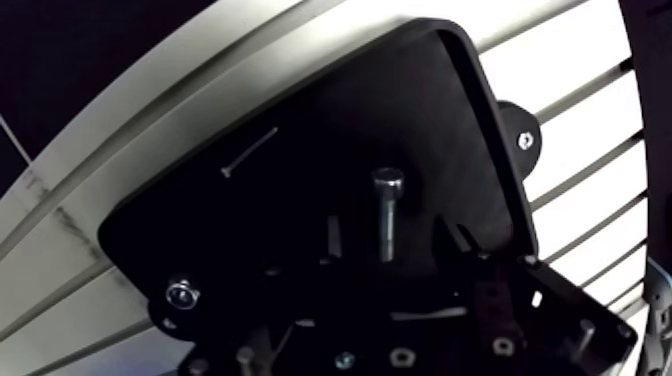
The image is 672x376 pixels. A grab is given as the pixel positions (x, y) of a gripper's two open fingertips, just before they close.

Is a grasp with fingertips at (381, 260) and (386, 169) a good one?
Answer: No

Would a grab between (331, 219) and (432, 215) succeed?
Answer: Yes

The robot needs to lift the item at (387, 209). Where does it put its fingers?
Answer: [[352, 218], [414, 215]]

